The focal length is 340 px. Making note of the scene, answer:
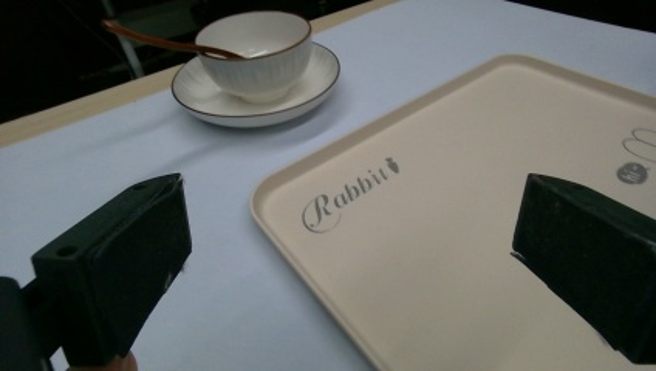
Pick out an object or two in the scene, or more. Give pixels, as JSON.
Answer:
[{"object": "cup", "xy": [256, 51]}]

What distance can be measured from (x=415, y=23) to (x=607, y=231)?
520 millimetres

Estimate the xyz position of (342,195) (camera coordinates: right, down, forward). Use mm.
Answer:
(13, 9, 267)

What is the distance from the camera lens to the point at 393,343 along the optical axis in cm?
18.8

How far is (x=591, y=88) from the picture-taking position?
35.4cm

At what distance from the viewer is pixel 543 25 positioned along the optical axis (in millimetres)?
493

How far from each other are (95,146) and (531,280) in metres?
0.40

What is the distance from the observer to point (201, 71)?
388 millimetres

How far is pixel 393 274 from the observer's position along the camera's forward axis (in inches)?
8.58

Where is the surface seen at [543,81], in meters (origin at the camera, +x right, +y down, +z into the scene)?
(0.247, -0.118, 0.376)

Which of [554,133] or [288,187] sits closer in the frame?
[288,187]

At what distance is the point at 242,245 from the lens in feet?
0.79

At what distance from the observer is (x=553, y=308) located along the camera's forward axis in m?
0.20

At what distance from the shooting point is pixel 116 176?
29.9 cm

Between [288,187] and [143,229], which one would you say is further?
[288,187]

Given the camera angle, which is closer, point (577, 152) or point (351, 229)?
point (351, 229)

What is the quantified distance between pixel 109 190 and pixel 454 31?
1.584ft
